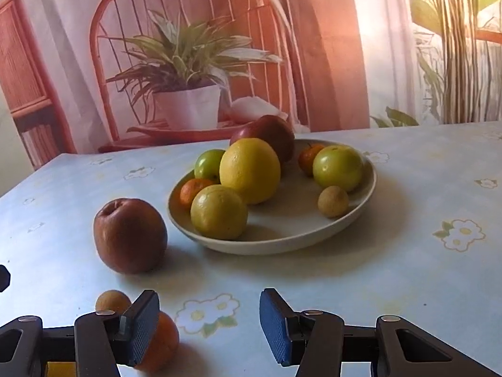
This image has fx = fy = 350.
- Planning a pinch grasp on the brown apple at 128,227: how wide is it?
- 6.0cm.
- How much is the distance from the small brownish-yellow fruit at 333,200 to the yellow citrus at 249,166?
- 7.8cm.
